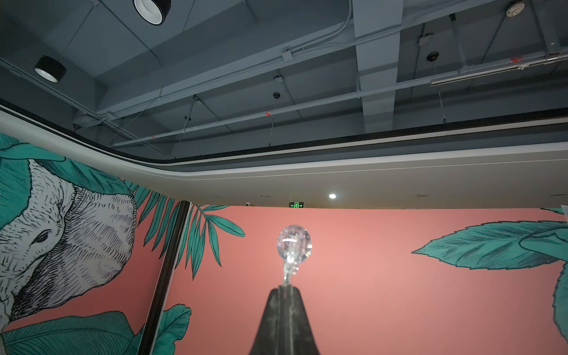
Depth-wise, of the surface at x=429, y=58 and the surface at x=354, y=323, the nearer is the surface at x=354, y=323.
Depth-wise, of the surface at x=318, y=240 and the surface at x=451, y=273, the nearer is the surface at x=451, y=273.
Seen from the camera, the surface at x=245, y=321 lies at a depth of 0.664m.
